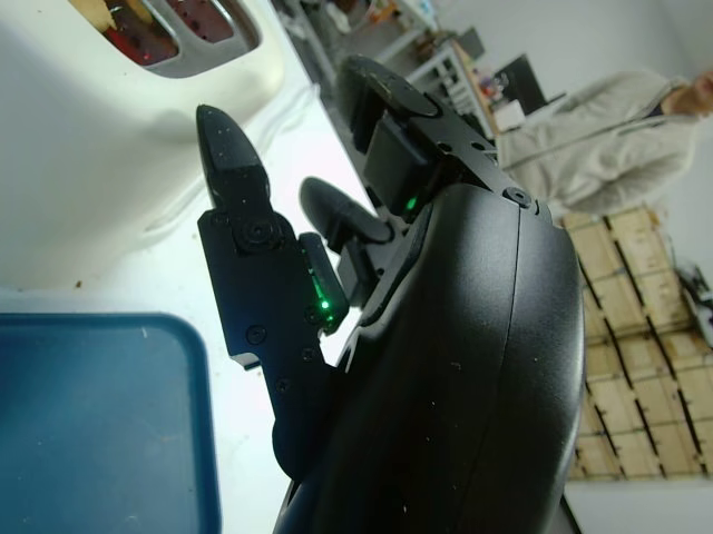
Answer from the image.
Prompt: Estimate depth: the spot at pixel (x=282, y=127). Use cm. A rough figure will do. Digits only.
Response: 44

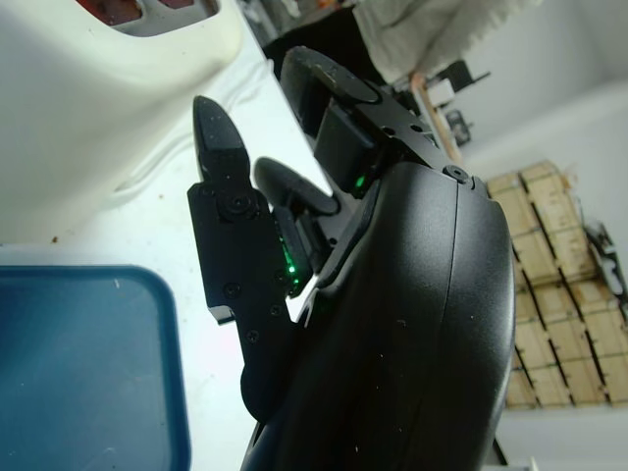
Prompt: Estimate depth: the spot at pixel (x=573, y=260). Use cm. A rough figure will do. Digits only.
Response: 298

